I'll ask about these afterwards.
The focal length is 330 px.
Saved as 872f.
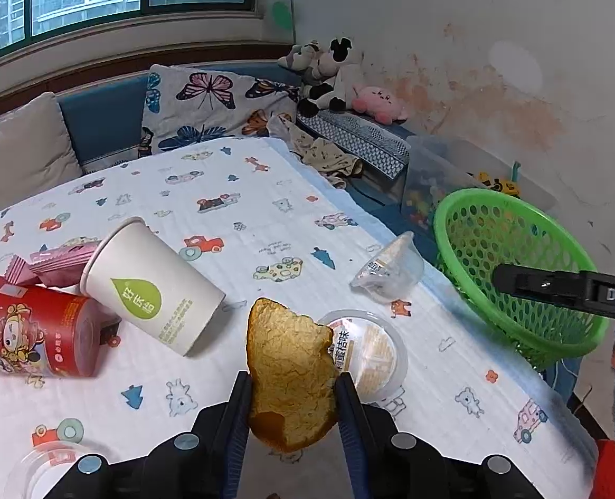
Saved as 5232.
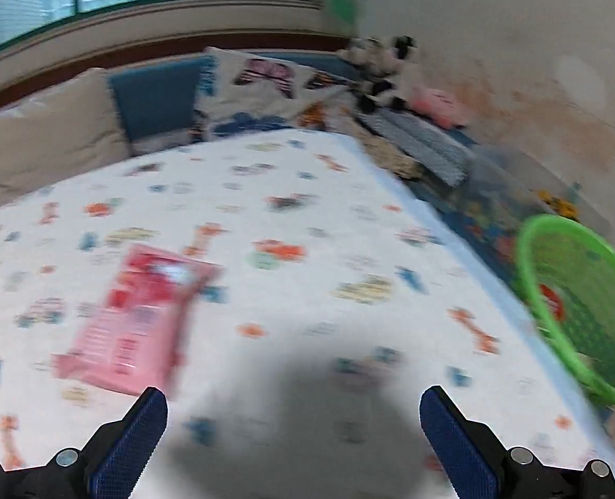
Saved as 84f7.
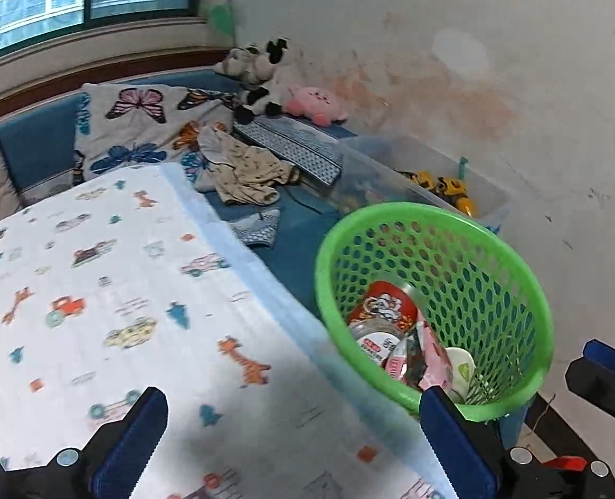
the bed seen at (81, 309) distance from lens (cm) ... 25
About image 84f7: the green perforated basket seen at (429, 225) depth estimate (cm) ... 40
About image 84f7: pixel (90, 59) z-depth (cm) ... 123
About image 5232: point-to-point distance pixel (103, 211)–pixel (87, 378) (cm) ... 22
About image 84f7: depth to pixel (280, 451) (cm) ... 19
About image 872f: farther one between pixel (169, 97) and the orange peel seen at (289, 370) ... pixel (169, 97)
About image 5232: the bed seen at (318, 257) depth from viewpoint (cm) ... 29
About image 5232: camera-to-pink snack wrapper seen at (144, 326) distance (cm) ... 18
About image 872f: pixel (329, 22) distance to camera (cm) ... 127
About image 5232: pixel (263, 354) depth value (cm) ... 21
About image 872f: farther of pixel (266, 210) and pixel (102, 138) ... pixel (102, 138)
